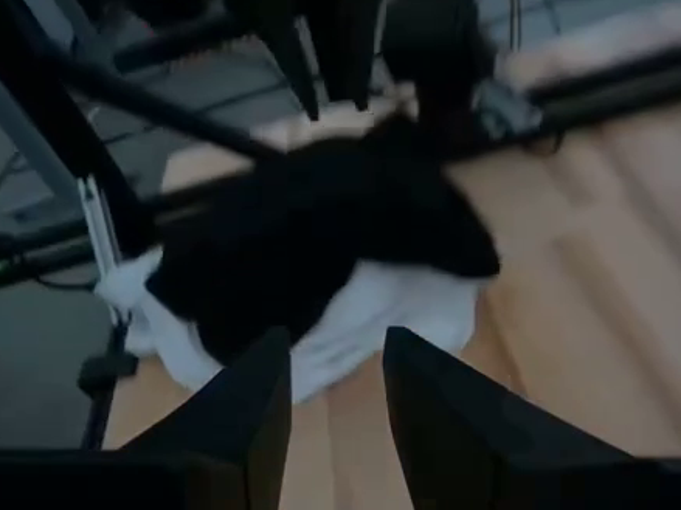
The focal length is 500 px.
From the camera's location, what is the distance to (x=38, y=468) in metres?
0.033

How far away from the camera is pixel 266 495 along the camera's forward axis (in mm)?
70

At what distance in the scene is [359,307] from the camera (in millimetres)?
385

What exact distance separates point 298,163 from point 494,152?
9.23 inches

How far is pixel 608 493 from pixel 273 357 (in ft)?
0.180

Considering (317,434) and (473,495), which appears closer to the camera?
(473,495)

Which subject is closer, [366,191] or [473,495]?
[473,495]

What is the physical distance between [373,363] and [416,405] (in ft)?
1.055

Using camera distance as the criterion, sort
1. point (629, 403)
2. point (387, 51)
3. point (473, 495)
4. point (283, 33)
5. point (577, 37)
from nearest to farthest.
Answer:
point (473, 495) < point (283, 33) < point (629, 403) < point (387, 51) < point (577, 37)

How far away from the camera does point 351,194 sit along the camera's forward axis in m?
0.360

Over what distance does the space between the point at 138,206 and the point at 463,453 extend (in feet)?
1.723

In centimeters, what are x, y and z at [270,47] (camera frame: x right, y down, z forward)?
(-3.5, -10.4, 25.0)

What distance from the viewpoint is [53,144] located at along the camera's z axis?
0.455 m

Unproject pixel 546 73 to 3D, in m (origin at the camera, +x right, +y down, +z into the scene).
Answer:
(0.231, -0.206, 0.597)

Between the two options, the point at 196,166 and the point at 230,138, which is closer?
the point at 230,138

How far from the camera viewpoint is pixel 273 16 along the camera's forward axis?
242 mm

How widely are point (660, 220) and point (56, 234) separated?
64.4cm

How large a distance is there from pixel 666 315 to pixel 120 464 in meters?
0.419

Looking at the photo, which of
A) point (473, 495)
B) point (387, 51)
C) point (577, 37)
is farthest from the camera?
point (577, 37)

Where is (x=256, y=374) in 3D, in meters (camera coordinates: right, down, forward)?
(-0.014, 0.019, 0.079)

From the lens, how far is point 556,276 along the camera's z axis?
0.417 m

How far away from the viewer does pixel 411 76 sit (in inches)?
18.61

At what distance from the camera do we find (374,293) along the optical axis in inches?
15.15
